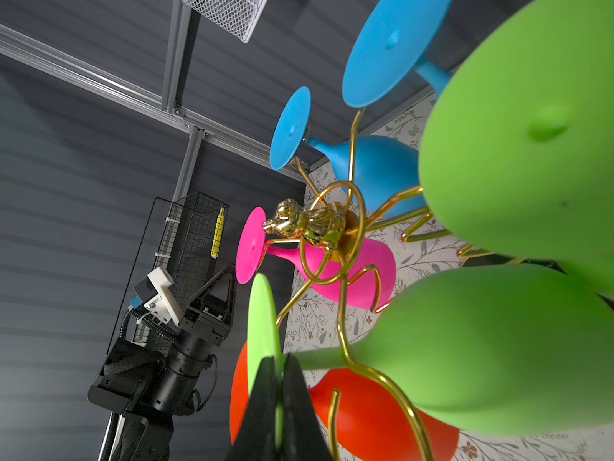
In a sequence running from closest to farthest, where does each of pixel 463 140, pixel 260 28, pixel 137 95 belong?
1. pixel 463 140
2. pixel 260 28
3. pixel 137 95

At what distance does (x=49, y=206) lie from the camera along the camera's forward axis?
0.535 meters

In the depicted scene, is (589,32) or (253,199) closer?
(589,32)

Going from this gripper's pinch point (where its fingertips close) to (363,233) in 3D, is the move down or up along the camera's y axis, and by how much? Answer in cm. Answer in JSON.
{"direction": "up", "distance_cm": 4.8}

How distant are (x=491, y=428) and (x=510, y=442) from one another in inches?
10.86

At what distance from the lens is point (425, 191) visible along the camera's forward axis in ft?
0.337

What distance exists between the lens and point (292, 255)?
0.289m

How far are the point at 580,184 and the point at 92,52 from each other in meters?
0.842

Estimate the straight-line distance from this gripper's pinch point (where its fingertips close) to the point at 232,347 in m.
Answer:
0.703

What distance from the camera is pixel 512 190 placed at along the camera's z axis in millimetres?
81

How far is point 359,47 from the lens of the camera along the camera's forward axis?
17.3 centimetres

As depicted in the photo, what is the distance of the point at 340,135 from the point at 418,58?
63.8 cm

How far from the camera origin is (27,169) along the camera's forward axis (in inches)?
20.52

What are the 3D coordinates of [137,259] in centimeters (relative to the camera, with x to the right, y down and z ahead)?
(-43.3, 6.8, 61.8)

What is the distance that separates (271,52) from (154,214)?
0.468m

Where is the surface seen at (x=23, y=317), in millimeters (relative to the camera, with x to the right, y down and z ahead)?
(-596, 172, 489)

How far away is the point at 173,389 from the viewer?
344mm

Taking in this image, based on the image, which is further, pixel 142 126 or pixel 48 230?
pixel 142 126

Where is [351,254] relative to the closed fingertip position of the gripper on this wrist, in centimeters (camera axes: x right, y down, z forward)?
(3.4, -3.6, 5.9)

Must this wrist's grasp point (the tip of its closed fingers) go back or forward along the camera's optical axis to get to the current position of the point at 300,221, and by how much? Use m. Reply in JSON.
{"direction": "forward", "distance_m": 0.062}

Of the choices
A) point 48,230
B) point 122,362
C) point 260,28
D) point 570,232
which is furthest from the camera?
point 48,230

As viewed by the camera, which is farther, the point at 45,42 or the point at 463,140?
the point at 45,42

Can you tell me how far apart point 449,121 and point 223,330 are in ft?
1.080

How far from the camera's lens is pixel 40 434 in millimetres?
482

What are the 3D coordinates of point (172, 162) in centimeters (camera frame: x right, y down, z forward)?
(-38.6, -18.1, 69.8)

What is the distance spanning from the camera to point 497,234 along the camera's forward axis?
3.17 inches

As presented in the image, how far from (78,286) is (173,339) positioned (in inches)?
15.29
